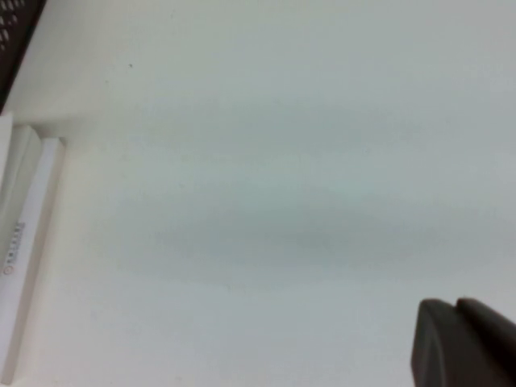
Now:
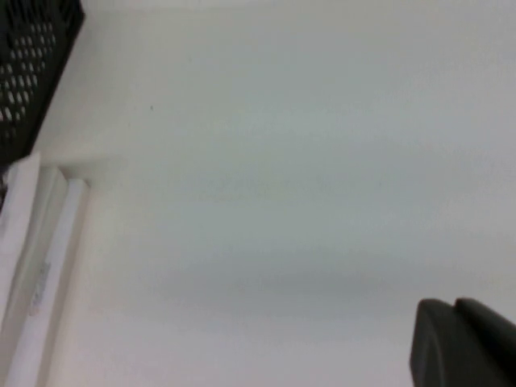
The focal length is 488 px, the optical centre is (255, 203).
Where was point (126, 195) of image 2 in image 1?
[102, 156]
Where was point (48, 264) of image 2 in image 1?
[23, 224]
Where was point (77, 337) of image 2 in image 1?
[53, 296]
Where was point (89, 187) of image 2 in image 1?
[64, 146]
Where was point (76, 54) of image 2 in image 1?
[50, 8]
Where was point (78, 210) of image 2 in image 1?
[53, 170]
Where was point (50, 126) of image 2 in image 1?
[23, 83]
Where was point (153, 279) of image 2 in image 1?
[130, 241]
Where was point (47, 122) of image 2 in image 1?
[19, 79]
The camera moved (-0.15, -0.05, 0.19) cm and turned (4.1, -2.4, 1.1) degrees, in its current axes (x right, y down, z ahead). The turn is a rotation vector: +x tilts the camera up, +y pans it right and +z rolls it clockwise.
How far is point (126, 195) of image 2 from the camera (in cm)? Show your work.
Same point in image 1: (102, 156)
Lens distortion: small
Without the rotation = (102, 156) rotated by (-4.1, 2.4, -1.1) degrees = (124, 194)
Shift in x = 124 - 126 = -2 px, too small to triangulate
Estimated depth ≈ 40.7 cm
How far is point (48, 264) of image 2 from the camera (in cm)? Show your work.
Same point in image 1: (23, 224)
Lens distortion: small
Without the rotation = (23, 224) rotated by (-4.1, 2.4, -1.1) degrees = (47, 263)
Shift in x = 47 - 48 = -1 px, too small to triangulate
Estimated depth ≈ 35.3 cm
